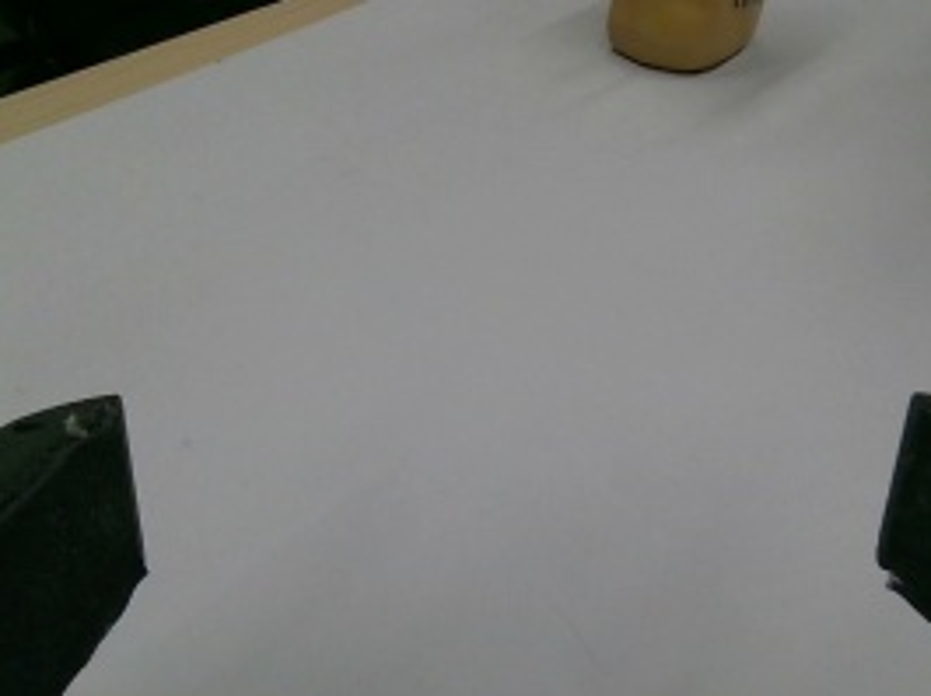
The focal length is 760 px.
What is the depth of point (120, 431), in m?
0.087
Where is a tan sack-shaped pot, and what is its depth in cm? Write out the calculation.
Pixel: (698, 43)
Edge pixels: (610, 36), (750, 36)
Size in the image = 750 - 610 = 140 px
Actual size ≈ 6.9 cm
Depth = focal length · actual size / size in the image = 760 · 6.9 / 140 = 37.5 cm
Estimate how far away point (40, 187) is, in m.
0.325
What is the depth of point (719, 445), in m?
0.220
